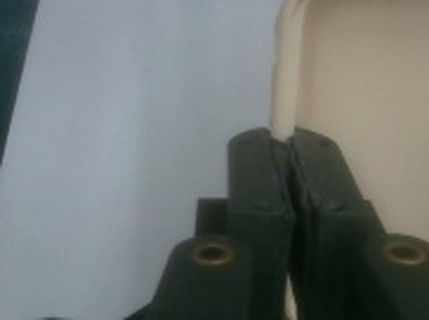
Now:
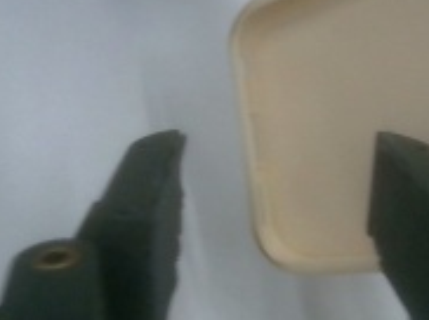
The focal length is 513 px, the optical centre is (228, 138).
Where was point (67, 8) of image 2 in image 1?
out of view
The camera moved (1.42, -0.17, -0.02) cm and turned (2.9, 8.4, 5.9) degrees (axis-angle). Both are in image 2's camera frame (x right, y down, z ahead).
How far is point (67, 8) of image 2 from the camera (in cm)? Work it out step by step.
Same point in image 1: out of view, so can't triangulate
Estimated depth ≈ 23.9 cm
